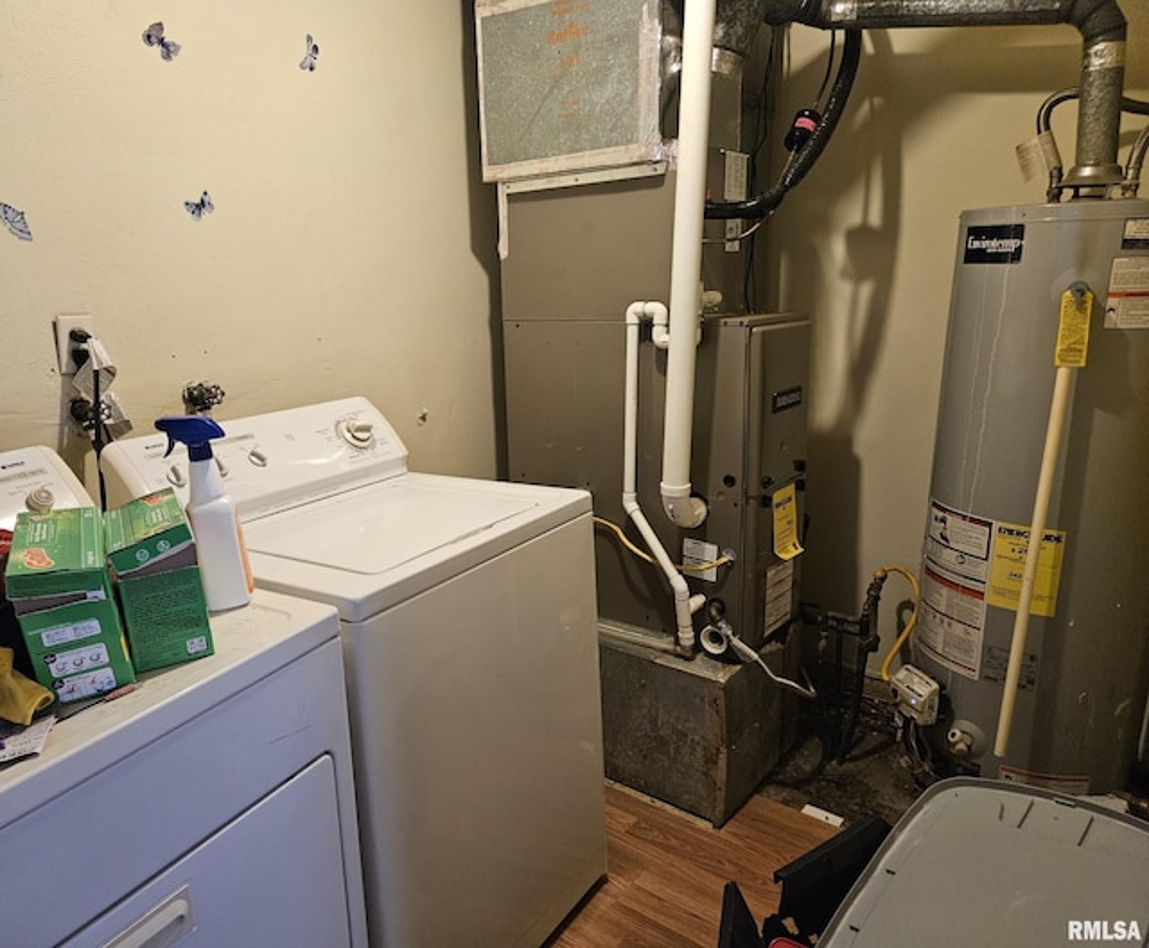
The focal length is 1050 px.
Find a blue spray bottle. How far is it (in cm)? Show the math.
Position in the image: (210, 514)
Opposite edges: (187, 415), (234, 607)
Size in the image = √((234 − 187)² + (607 − 415)²) = 198 px
Real size ≈ 26.9 cm
Distance from the camera = focal length × real size ÷ size in the image = 1050 × 26.9 ÷ 198 = 142.7 cm
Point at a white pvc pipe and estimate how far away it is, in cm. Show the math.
Position in the image: (1033, 553)
Opposite edges: (997, 754), (1065, 367)
Size in the image = √((1065 − 997)² + (754 − 367)²) = 393 px
Real size ≈ 71.0 cm
Distance from the camera = focal length × real size ÷ size in the image = 1050 × 71.0 ÷ 393 = 189.7 cm
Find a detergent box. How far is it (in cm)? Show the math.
Position in the image: (158, 580)
Opposite edges: (140, 498), (175, 663)
Size in the image = √((175 − 140)² + (663 − 498)²) = 169 px
Real size ≈ 20.8 cm
Distance from the camera = focal length × real size ÷ size in the image = 1050 × 20.8 ÷ 169 = 129.2 cm
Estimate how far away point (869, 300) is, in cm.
252.2
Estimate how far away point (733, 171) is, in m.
2.188
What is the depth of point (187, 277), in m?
1.892
